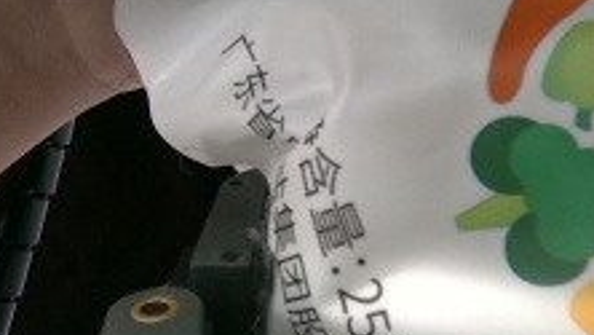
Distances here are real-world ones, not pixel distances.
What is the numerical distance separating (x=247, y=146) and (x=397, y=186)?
1.17 inches

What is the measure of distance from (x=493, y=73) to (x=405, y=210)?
0.72 inches

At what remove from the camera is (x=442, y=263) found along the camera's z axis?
6.5 centimetres

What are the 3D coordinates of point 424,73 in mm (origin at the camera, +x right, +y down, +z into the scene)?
(15, -11, 67)

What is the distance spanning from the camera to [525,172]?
0.204 feet

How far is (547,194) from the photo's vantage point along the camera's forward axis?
0.201ft

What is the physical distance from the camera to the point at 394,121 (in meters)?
0.07

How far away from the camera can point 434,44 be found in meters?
0.07

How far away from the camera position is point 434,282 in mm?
65

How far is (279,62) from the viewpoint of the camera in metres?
0.09

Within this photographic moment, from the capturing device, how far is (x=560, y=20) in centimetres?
6.2

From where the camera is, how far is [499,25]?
0.06 m

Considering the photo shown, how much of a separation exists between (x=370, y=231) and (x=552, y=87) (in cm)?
2.6

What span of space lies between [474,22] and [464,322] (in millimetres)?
34

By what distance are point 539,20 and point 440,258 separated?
0.093ft

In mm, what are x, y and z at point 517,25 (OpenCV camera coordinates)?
(24, -16, 64)

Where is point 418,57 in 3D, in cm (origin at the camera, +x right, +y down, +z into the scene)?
(1.4, -1.3, 6.7)
